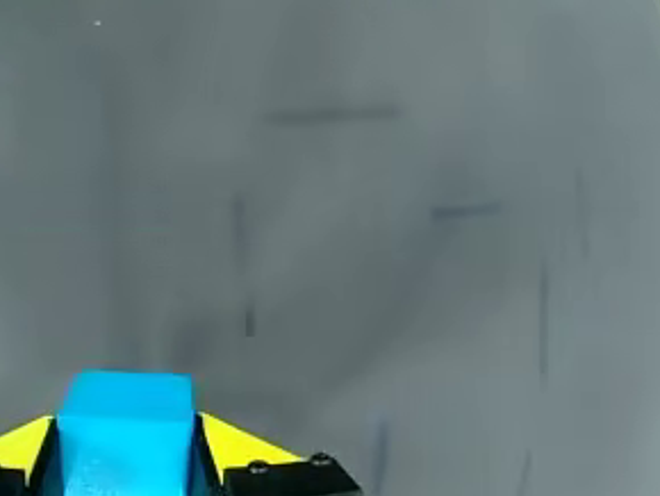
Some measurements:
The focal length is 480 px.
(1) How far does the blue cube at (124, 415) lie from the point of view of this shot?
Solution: 0.086 m
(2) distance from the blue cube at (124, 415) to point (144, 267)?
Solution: 0.057 m
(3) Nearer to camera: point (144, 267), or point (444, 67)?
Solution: Point (144, 267)
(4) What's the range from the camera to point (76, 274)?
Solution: 0.126 m
